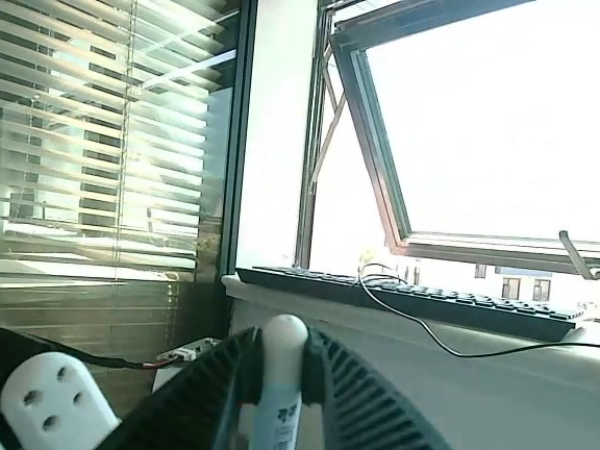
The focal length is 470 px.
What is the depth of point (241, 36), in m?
0.81
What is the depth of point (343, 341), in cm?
61.2
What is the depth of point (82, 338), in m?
0.69
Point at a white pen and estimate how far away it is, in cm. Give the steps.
Position in the image: (276, 416)
Edge pixels: (257, 405), (300, 411)
Apparent span = √((300 − 257)² + (411 − 405)²) = 43 px
Real span ≈ 1.2 cm
Distance = focal length × real span ÷ apparent span = 470 × 1.2 ÷ 43 = 13.1 cm
